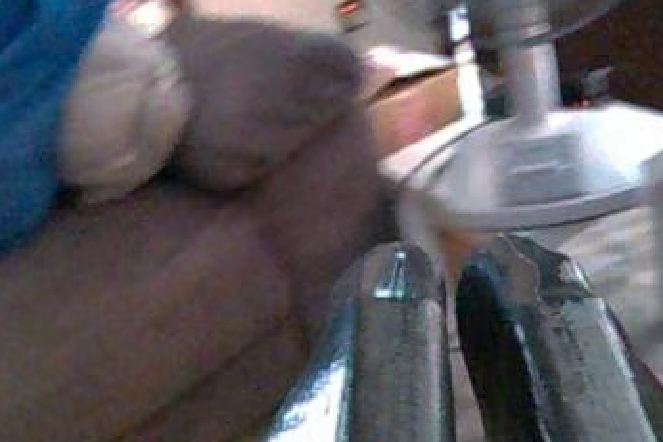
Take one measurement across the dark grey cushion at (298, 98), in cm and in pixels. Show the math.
Actual size ≈ 21.0 cm
Endpoints: (196, 104), (357, 95)
Size in the image = √((357 - 196)² + (104 - 95)²) = 161 px
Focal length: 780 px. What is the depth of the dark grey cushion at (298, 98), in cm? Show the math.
Distance from the camera = focal length × actual size / size in the image = 780 × 21.0 / 161 = 101.7 cm
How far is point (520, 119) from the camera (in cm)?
101.7
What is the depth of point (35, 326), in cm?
88.6
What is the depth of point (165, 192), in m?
1.021
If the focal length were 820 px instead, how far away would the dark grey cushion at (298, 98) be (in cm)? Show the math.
Distance from the camera = focal length × actual size / size in the image = 820 × 21.0 / 161 = 107.0 cm
